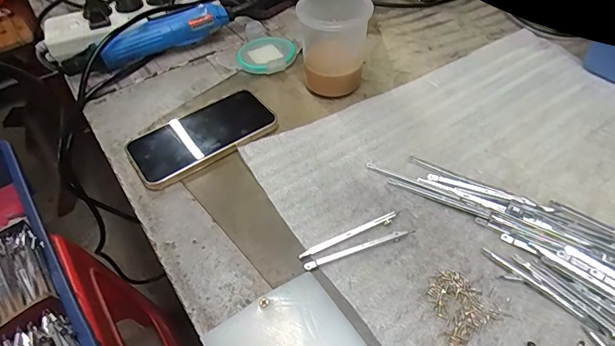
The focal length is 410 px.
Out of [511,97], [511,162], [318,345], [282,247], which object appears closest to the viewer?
[318,345]

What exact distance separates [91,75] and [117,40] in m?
0.05

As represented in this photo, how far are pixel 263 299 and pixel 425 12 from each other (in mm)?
445

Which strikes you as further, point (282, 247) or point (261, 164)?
point (261, 164)

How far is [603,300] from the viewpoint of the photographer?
0.30m

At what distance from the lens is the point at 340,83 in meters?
0.45

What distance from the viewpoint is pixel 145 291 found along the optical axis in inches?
38.00

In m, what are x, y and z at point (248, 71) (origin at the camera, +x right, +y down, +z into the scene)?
(-0.071, -0.122, 0.495)

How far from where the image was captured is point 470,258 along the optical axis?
32.9 cm

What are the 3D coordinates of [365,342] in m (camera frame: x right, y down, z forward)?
(0.041, 0.120, 0.291)

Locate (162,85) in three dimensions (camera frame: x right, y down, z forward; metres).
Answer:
(-0.171, -0.103, 0.484)

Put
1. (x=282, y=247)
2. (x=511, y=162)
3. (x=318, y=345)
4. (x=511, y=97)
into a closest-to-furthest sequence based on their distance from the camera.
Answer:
(x=318, y=345)
(x=282, y=247)
(x=511, y=162)
(x=511, y=97)

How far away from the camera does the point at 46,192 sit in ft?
3.57

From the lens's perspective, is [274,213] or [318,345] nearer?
[318,345]

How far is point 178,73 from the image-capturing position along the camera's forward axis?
498 millimetres

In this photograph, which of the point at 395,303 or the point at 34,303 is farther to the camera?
the point at 34,303

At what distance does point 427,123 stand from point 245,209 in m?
0.21

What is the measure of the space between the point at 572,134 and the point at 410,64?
18.8 centimetres

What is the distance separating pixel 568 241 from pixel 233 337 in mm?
267

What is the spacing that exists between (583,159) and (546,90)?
0.317ft

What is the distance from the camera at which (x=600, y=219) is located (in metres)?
0.34

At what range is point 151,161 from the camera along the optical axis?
0.40m

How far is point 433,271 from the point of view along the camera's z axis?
1.060 feet
